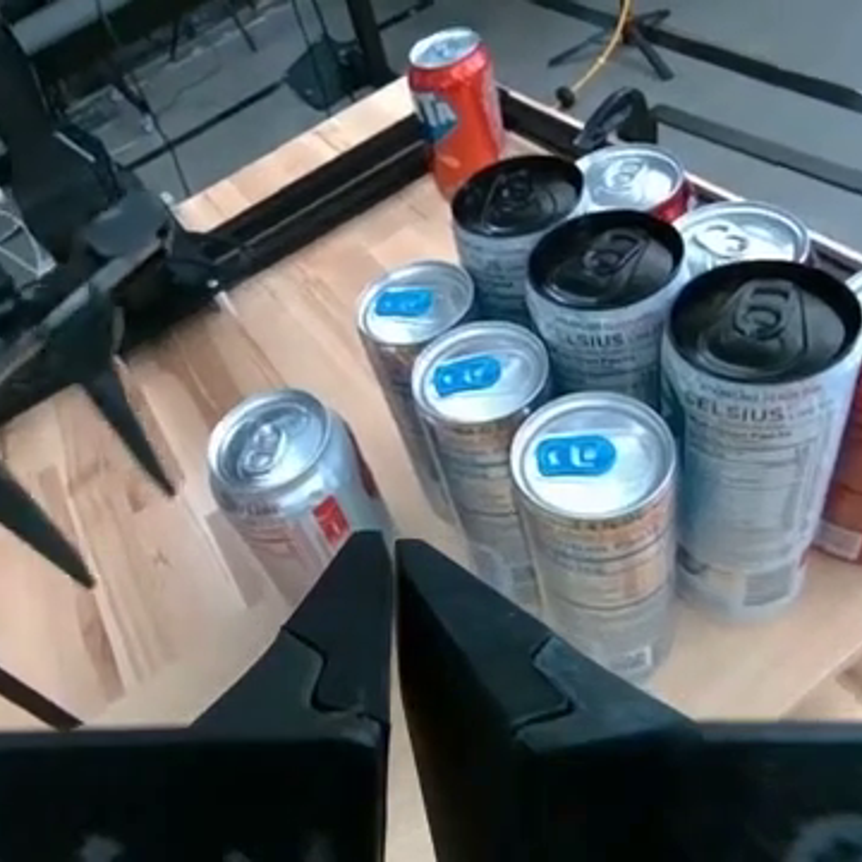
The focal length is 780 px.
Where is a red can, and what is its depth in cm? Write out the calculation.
Location: (453, 87)
Endpoints: (423, 119), (497, 101)
Size in the image = √((497 − 423)² + (119 − 101)²) = 76 px
Real size ≈ 5.9 cm
Depth = focal length × real size ÷ size in the image = 780 × 5.9 ÷ 76 = 60.6 cm
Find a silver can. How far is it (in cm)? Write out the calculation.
Location: (592, 453)
Endpoints: (527, 536), (674, 536)
Size in the image = 674 − 527 = 147 px
Real size ≈ 4.8 cm
Depth = focal length × real size ÷ size in the image = 780 × 4.8 ÷ 147 = 25.5 cm
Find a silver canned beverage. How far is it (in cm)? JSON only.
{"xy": [480, 372], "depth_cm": 29.1}
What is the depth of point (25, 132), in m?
0.542
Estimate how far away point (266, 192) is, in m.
0.784
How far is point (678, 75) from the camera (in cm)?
218.8
